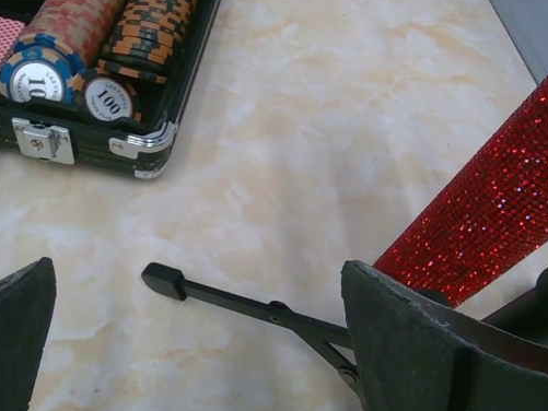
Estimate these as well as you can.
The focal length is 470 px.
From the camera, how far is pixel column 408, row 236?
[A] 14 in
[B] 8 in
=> B
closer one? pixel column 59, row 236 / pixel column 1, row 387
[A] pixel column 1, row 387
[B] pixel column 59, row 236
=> A
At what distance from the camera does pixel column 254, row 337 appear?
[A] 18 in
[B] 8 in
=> B
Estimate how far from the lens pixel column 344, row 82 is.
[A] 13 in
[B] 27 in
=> A
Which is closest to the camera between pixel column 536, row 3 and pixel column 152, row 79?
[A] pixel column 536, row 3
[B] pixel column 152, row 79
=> B
